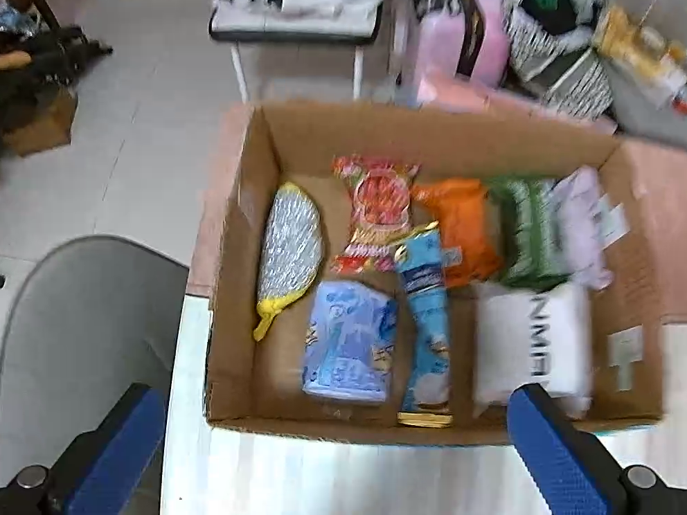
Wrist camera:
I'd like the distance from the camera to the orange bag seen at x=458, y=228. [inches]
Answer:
14.0 inches
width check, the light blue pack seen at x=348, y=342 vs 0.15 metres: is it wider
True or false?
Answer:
false
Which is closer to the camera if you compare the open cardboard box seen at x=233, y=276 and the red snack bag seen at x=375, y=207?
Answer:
the open cardboard box
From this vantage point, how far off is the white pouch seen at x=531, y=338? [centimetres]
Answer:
30.0 centimetres
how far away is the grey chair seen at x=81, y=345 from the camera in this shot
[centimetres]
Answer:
31.2 centimetres
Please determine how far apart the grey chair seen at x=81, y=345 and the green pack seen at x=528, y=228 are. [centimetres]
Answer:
40.1 centimetres
